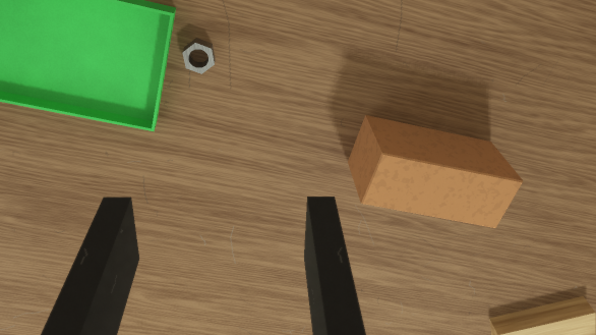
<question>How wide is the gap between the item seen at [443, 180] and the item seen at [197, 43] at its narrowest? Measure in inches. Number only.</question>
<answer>4</answer>
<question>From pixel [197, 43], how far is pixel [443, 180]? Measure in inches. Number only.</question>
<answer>6</answer>
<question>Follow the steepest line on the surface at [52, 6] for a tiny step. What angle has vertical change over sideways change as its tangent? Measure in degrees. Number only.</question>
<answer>0</answer>
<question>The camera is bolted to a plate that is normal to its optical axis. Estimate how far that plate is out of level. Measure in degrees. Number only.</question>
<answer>34</answer>
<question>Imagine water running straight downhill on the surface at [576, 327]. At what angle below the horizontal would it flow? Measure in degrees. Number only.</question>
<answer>0</answer>
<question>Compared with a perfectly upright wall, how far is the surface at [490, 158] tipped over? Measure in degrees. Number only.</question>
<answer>0</answer>
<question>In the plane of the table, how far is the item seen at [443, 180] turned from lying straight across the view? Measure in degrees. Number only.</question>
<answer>16</answer>
